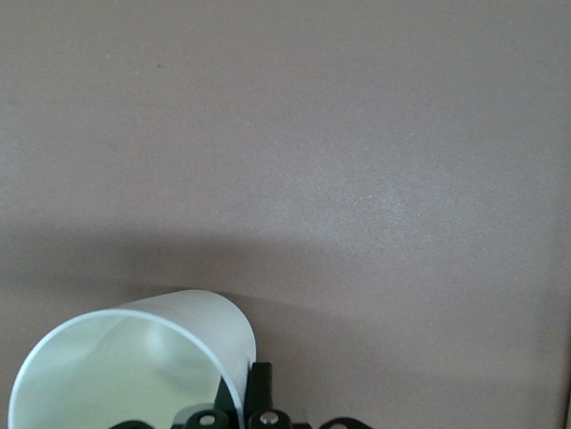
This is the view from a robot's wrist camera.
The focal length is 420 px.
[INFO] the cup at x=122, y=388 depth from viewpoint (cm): 17
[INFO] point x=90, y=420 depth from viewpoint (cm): 15
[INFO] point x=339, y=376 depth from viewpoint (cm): 20
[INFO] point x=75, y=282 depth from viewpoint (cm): 20
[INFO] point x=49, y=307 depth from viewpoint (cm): 20
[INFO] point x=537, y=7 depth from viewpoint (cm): 21
